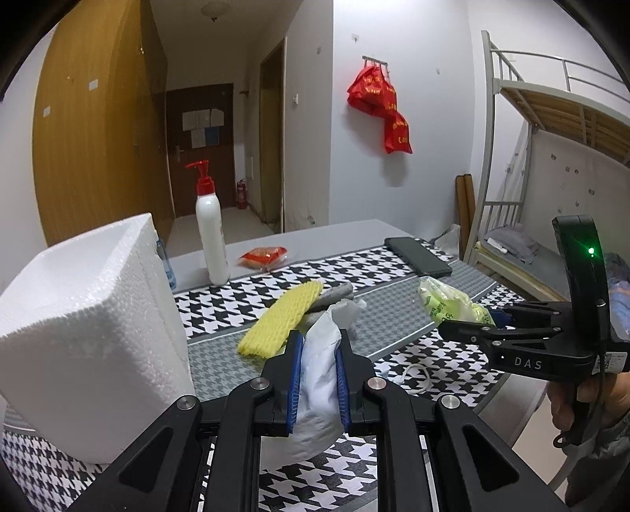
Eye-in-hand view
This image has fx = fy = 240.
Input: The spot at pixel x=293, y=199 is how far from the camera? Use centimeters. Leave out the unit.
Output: 191.7
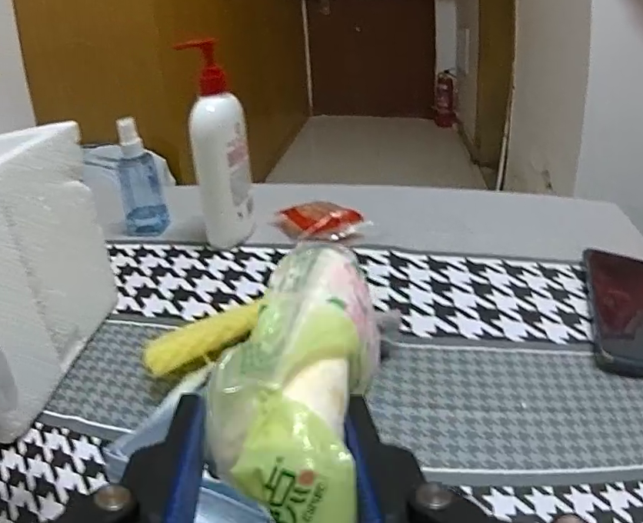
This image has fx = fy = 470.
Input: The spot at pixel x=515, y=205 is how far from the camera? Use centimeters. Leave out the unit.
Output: 51.8
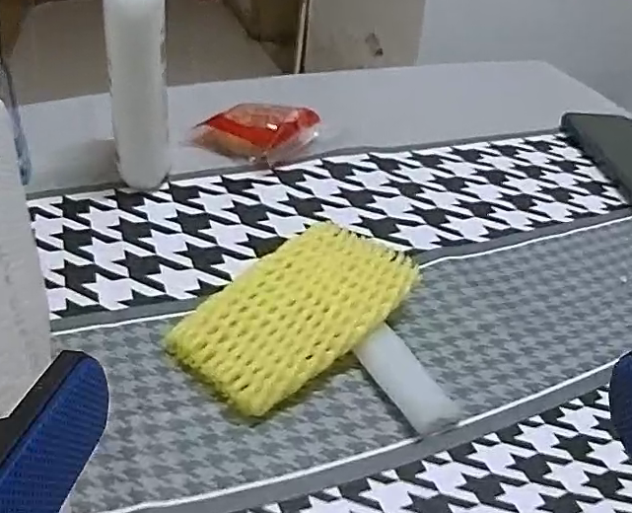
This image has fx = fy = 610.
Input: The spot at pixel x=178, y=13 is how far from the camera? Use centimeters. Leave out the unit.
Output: 316.6
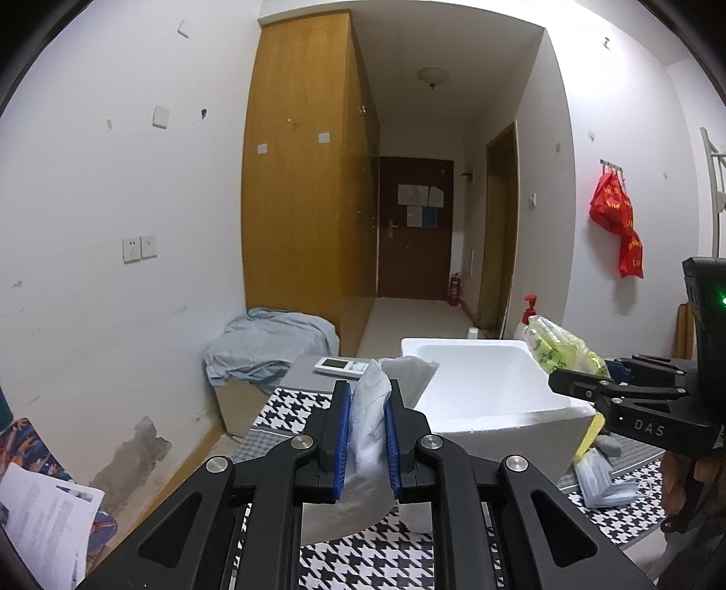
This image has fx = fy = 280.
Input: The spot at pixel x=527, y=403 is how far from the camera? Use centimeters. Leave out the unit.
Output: 28.2
